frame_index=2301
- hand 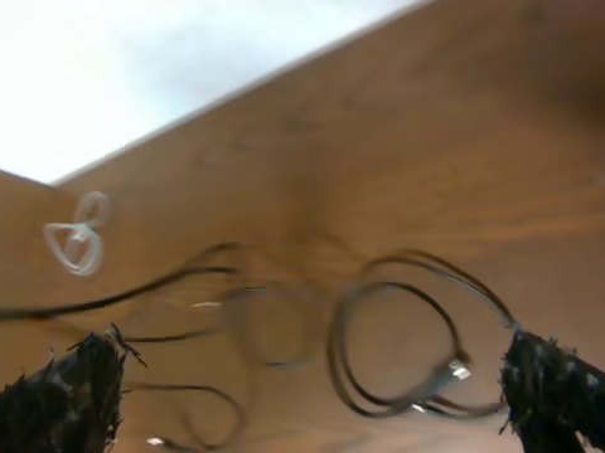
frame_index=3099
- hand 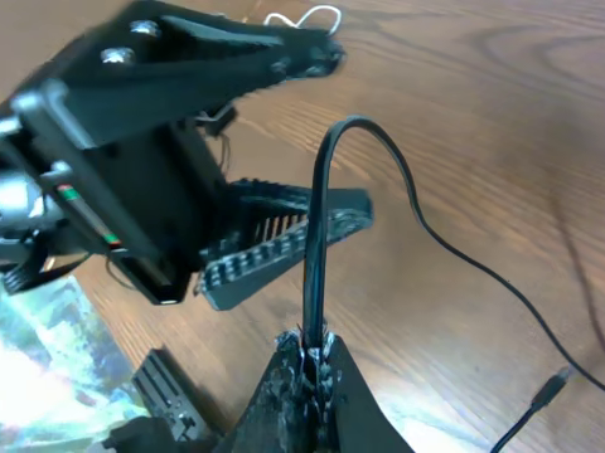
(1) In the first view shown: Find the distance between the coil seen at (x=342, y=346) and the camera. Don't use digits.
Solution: four hundred eighty-nine millimetres
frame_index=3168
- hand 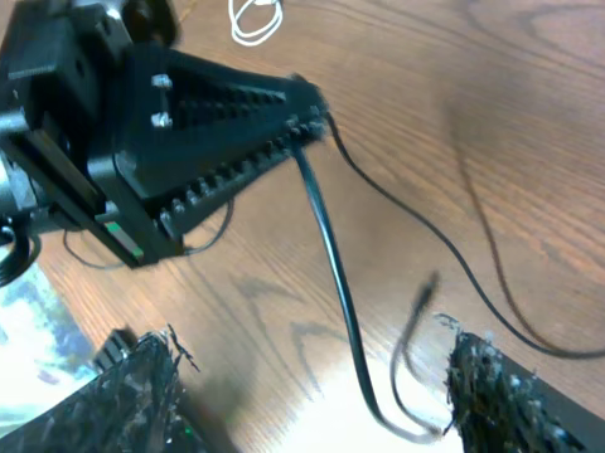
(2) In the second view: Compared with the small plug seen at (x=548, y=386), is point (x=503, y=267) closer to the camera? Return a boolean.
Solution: false
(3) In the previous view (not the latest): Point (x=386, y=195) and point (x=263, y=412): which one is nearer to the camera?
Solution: point (x=263, y=412)
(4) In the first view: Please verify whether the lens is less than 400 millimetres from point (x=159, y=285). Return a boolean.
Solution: false
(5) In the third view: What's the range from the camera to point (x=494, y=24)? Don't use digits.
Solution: five hundred three millimetres
